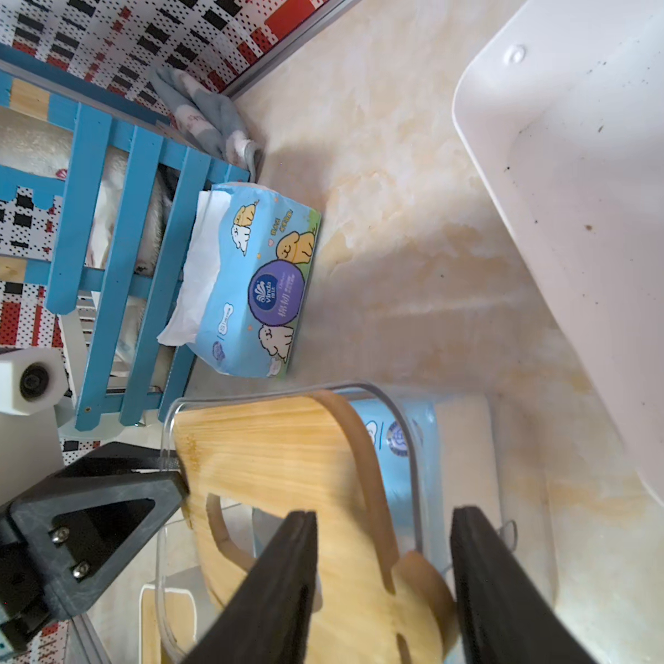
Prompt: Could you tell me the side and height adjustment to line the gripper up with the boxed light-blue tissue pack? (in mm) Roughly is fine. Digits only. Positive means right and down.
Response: [-100, -1]

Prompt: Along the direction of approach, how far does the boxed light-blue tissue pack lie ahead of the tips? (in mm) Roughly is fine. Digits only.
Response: 204

